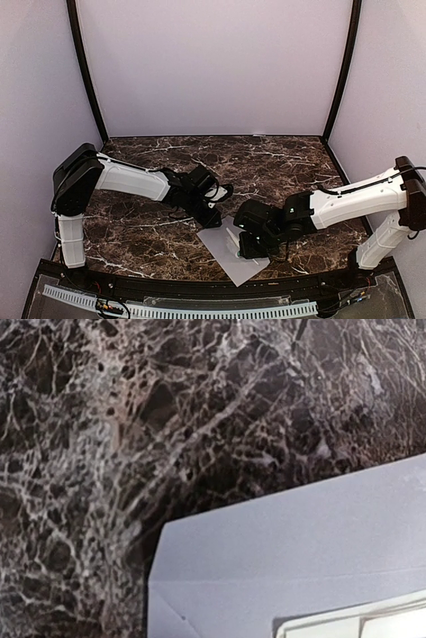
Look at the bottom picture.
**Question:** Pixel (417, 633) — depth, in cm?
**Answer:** 12 centimetres.

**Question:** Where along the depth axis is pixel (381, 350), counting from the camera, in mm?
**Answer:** 132 millimetres.

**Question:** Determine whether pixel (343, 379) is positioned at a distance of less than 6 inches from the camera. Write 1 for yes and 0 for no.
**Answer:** 1

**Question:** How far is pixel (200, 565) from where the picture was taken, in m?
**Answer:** 0.10 metres.

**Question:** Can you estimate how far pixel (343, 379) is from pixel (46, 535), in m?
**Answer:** 0.10 metres.

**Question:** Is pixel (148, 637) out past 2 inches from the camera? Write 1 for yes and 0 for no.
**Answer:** 1

